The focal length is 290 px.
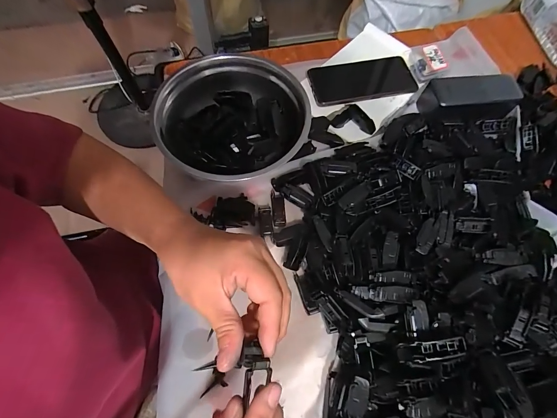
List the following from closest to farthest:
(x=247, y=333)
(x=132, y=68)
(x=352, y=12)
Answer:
(x=247, y=333) < (x=352, y=12) < (x=132, y=68)

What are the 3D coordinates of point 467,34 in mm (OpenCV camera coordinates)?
(318, -293, 490)

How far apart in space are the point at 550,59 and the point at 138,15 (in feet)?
5.591

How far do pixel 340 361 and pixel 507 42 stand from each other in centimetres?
60.4

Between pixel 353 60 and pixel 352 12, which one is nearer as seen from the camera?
pixel 353 60

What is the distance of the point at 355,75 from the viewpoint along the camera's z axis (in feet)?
1.641

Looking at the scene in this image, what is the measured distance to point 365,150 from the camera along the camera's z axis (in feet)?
1.296

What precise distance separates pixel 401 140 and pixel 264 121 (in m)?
0.191

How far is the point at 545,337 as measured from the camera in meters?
0.289

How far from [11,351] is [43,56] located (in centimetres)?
197.8

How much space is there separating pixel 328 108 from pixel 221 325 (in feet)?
1.215

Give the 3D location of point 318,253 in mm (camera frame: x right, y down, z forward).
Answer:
(49, 54, 355)

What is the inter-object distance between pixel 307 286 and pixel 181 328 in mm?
150

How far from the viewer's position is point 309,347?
0.326 m

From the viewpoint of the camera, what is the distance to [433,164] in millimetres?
376

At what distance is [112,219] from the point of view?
281 mm

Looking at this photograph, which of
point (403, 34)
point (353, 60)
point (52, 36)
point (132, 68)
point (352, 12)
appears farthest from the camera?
point (52, 36)

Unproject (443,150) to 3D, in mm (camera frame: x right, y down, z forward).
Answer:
(218, -78, 386)

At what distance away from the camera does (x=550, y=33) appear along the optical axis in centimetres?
50.7

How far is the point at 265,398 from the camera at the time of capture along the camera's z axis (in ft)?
0.597

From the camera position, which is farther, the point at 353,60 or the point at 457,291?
the point at 353,60

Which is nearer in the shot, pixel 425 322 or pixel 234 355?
pixel 234 355

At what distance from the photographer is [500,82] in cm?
41.9
